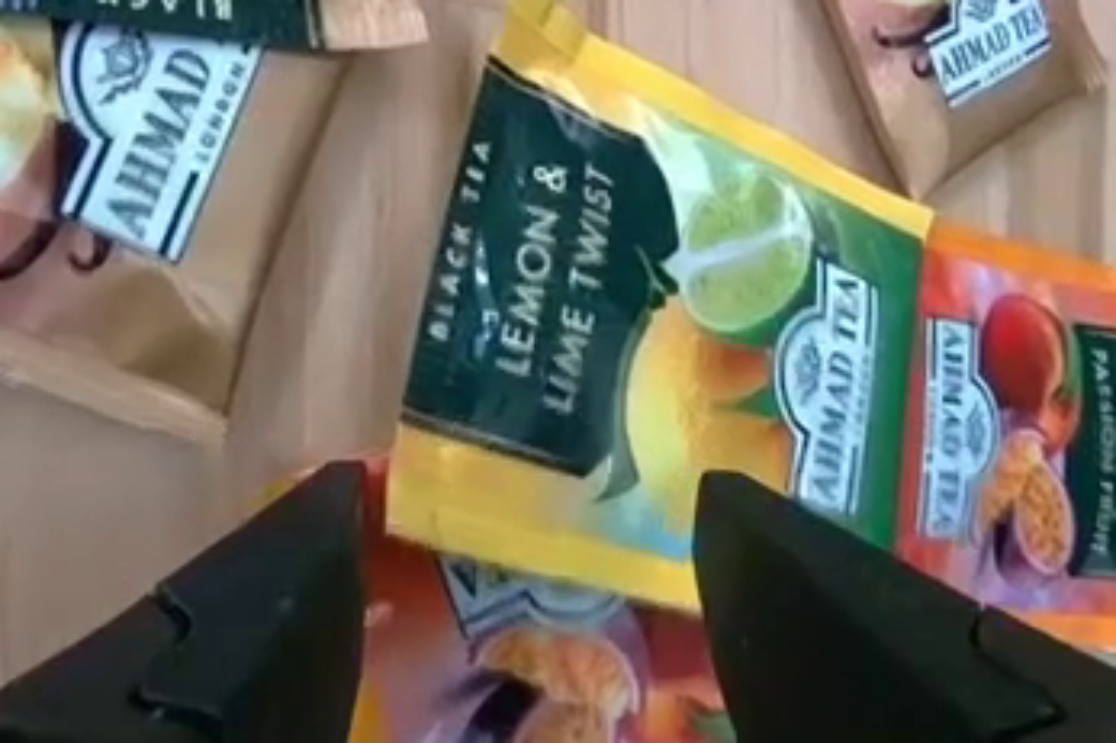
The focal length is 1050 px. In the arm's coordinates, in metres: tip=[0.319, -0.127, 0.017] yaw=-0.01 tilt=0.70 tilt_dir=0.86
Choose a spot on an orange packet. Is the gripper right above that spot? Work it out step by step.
Orange packet: at (519, 722)
Spot straight below the gripper: (506, 521)
Offset right in the picture ≈ 0.005 m
Offset up in the picture ≈ -0.024 m
Picture right, in the arm's axes = (cos(yaw), sin(yaw)) = (cos(-0.01), sin(-0.01)) = (1.000, -0.010)
Picture up, in the arm's axes = (-sin(yaw), cos(yaw)) = (0.010, 1.000)
Move = offset right * picture right + offset up * picture up = 0.005 * (1.000, -0.010) + (-0.024) * (0.010, 1.000) = (0.005, -0.024) m
New position = tip + move = (0.319, -0.127) + (0.005, -0.024) = (0.324, -0.151) m
Distance to move = sqrt(0.005^2 + (-0.024)^2) = 0.025 m
Lined up (within 0.02 m)? 0.025 >= 0.02, so no
